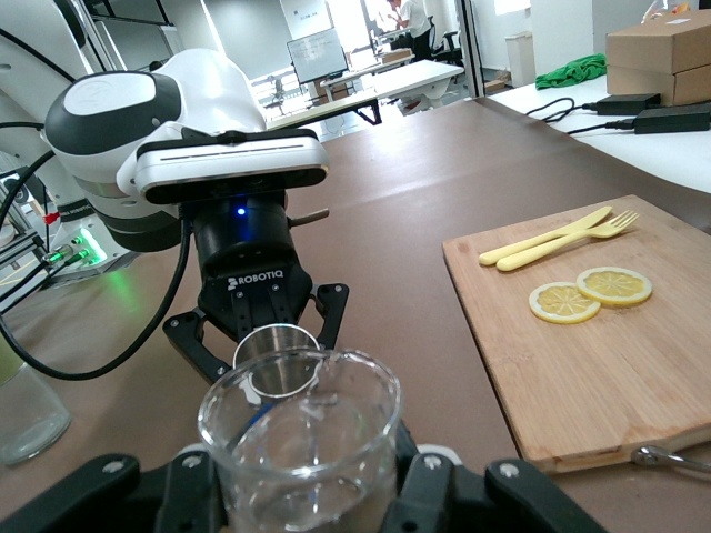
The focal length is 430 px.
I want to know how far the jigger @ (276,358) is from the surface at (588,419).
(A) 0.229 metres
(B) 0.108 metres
(A)
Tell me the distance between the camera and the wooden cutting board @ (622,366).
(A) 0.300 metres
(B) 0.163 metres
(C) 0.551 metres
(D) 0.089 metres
(A)
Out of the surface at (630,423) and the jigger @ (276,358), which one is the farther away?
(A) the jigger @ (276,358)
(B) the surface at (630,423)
(B)
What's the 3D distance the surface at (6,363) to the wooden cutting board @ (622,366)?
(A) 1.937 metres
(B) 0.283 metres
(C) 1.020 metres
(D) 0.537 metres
(D)
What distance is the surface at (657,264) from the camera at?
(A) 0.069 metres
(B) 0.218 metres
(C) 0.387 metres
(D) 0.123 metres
(C)
